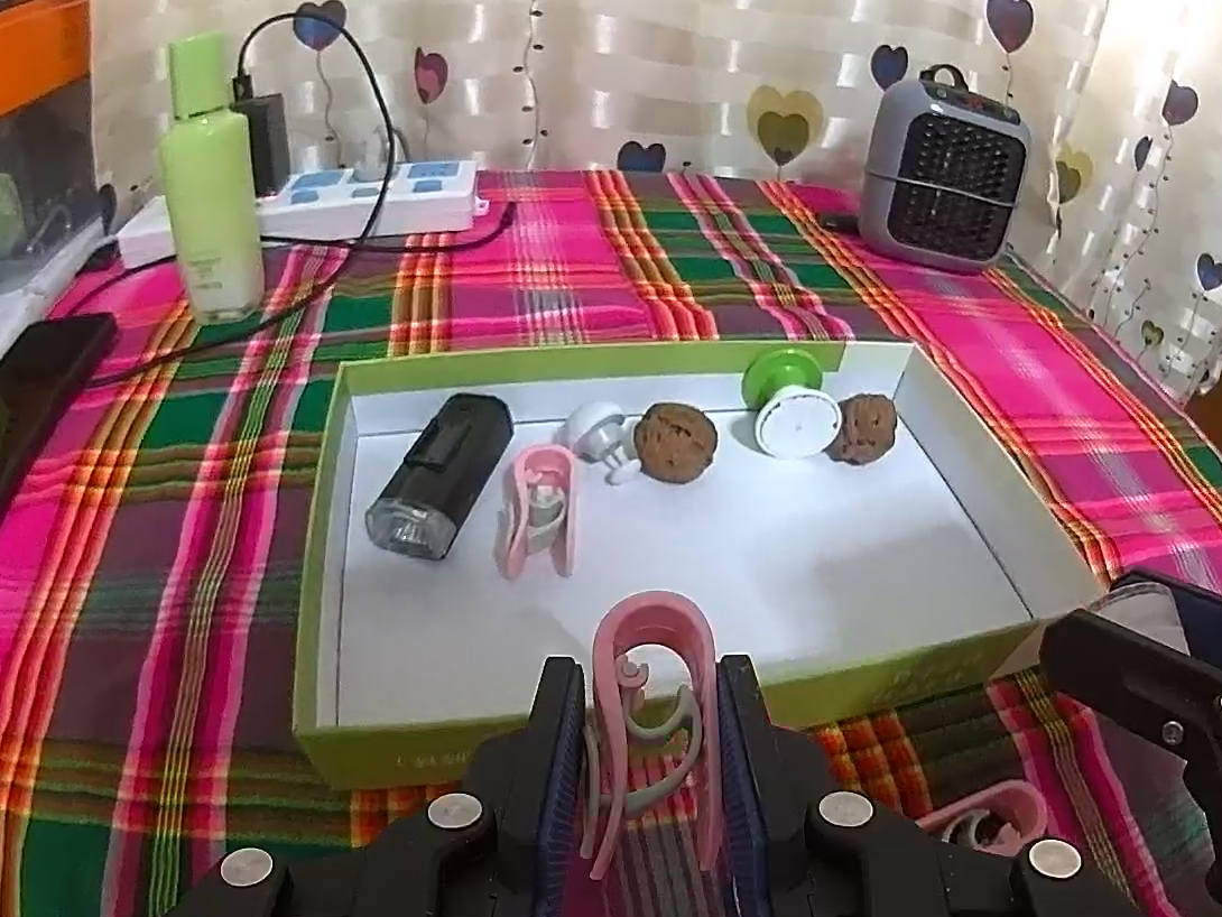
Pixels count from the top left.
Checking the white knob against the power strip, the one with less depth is the white knob.
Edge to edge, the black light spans 2.7 centimeters.
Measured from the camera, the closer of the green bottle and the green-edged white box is the green-edged white box.
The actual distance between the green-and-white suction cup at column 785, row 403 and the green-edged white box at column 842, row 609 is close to 7.9 centimeters.
